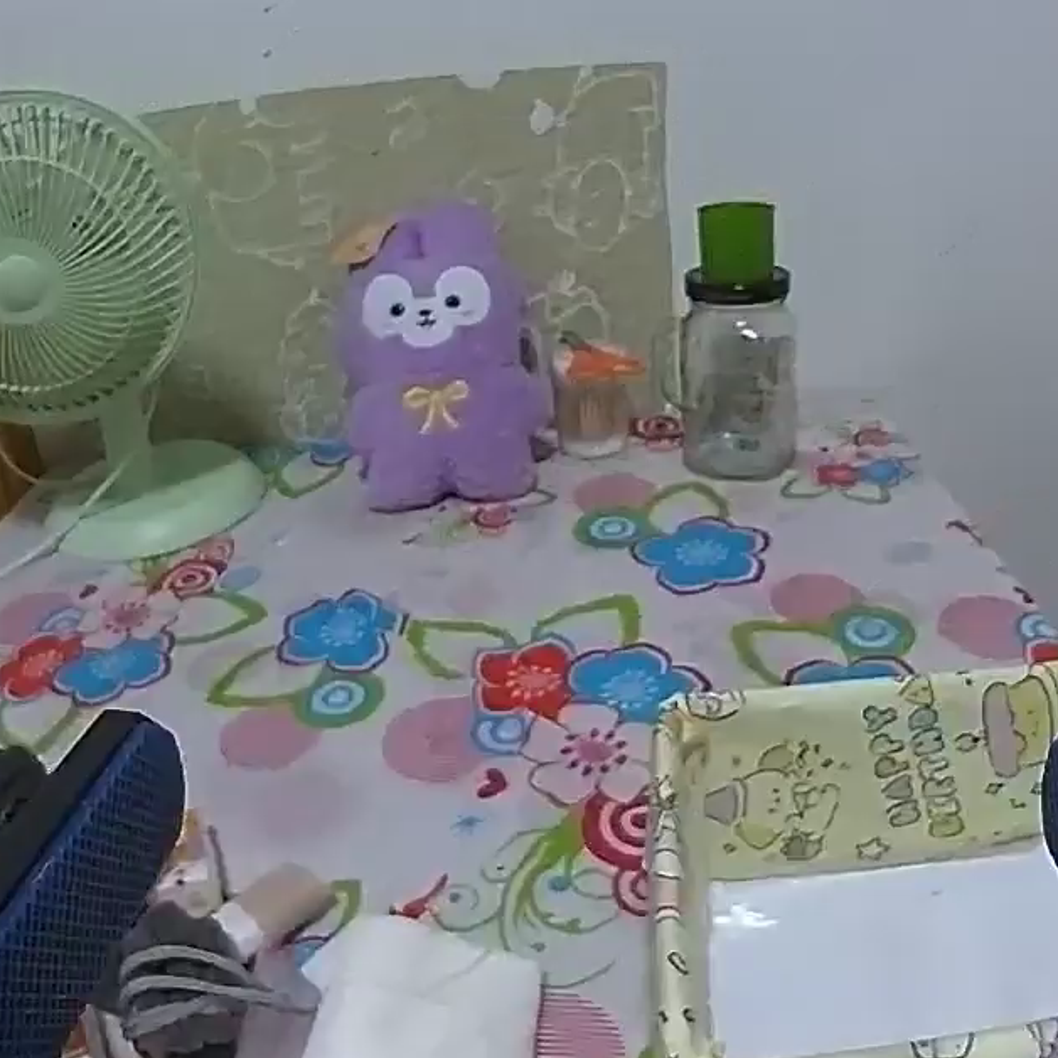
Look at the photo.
If the image were mirrored left-to-right, which side would the light green round desk fan be on relative to the purple plush toy, right or left?
Options: right | left
=> right
Which way, left or right, should you tell someone standing in front of the camera and facing it to turn so the light green round desk fan is straight ahead?
Options: left | right
=> right
